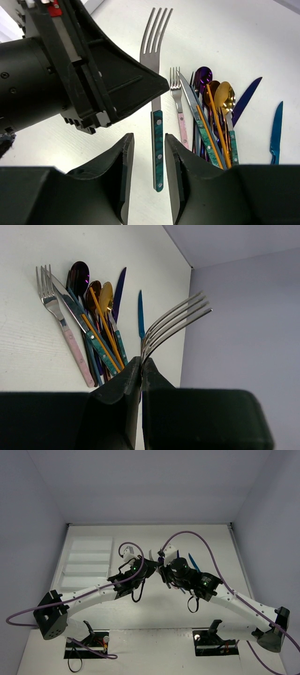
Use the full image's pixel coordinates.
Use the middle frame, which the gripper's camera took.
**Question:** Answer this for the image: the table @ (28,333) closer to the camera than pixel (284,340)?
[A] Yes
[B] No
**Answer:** [A] Yes

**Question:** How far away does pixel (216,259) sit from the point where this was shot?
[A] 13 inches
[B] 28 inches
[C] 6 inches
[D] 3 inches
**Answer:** [B] 28 inches

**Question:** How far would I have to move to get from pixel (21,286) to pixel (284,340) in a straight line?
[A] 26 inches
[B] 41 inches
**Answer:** [A] 26 inches

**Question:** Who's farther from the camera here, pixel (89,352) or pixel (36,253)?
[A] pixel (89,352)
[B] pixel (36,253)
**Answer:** [A] pixel (89,352)

